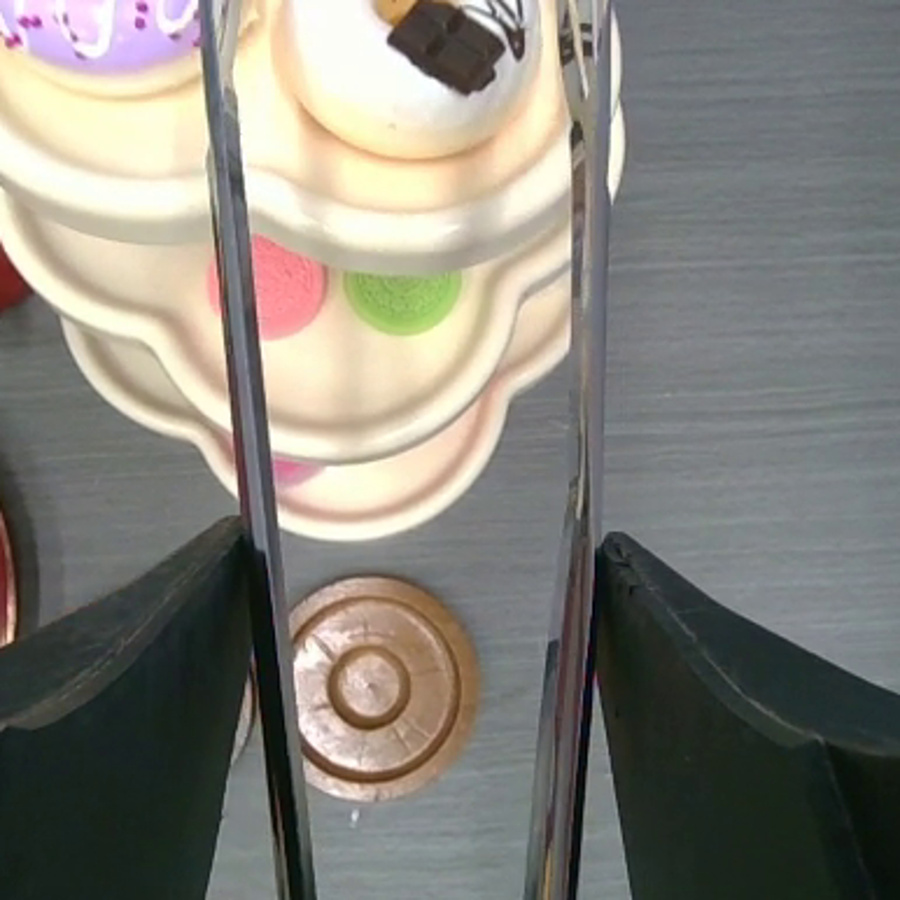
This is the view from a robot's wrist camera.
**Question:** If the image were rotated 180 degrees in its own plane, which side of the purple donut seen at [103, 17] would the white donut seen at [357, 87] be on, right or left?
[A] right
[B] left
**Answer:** [B]

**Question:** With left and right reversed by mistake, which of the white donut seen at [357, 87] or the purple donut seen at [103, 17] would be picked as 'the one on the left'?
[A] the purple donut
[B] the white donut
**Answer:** [B]

